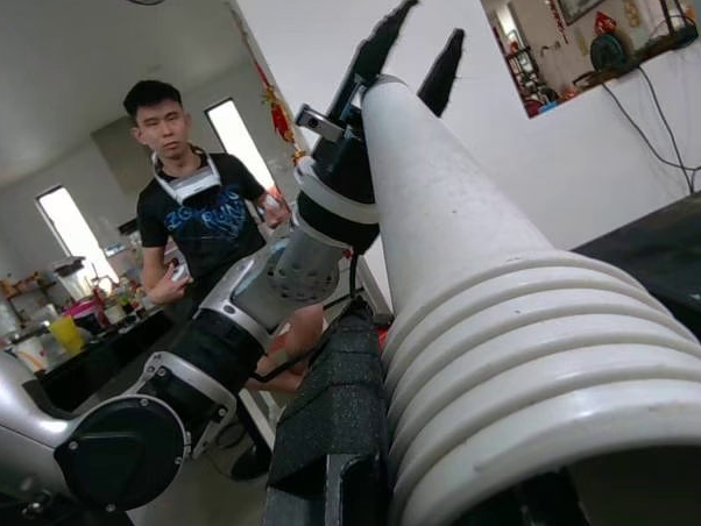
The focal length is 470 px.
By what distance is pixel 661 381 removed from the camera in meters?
0.061

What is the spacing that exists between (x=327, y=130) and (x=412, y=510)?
22.9cm

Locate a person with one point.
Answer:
[198,222]

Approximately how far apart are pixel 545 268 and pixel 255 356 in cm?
29.5

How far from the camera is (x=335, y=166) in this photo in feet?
0.875

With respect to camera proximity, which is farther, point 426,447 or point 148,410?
point 148,410

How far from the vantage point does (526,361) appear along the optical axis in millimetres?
65

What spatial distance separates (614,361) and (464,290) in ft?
0.072

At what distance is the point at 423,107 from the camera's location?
196 mm

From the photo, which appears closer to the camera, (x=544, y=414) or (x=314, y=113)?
(x=544, y=414)

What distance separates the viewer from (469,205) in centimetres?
10.2

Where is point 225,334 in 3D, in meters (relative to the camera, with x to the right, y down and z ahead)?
(-0.088, 0.050, 0.330)

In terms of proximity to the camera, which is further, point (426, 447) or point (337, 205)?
point (337, 205)

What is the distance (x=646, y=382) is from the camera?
0.060m

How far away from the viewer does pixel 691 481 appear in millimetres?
75

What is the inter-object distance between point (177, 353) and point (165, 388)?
0.025 meters

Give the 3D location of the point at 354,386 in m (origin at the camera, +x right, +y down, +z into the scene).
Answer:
(0.001, 0.018, 0.069)

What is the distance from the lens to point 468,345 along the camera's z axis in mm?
68
